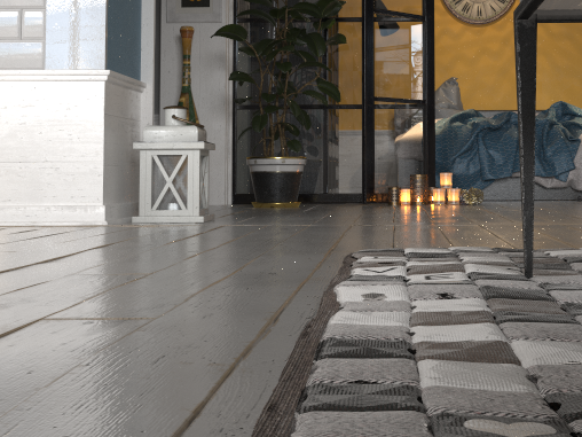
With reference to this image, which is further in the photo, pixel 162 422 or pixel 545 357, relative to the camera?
pixel 545 357

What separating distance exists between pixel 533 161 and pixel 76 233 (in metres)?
2.15

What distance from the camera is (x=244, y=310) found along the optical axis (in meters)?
1.46

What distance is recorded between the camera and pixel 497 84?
9155 millimetres

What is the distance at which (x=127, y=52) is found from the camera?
4.30 meters

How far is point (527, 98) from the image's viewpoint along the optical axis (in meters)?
1.64

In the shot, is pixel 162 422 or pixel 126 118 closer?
pixel 162 422

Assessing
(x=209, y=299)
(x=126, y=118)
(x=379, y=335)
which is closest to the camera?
(x=379, y=335)

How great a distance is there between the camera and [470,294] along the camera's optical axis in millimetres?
1411

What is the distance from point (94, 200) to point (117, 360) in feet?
9.76

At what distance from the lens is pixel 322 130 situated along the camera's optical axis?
21.9ft

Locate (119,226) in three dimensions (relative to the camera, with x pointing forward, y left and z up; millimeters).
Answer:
(3913, 638, -24)

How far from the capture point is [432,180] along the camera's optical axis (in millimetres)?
6591

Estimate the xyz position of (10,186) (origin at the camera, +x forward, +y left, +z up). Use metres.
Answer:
(4.02, 1.07, 0.13)

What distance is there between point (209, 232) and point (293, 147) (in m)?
2.59

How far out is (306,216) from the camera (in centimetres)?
461

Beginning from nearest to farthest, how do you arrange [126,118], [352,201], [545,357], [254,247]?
[545,357] → [254,247] → [126,118] → [352,201]

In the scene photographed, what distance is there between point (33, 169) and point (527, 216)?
8.97ft

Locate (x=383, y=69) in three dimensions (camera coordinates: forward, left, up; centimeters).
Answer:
(628, -58, 93)

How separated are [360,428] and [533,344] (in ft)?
1.26

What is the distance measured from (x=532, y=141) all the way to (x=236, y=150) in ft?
16.9

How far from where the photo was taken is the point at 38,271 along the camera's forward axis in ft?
7.05

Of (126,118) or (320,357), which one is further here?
(126,118)
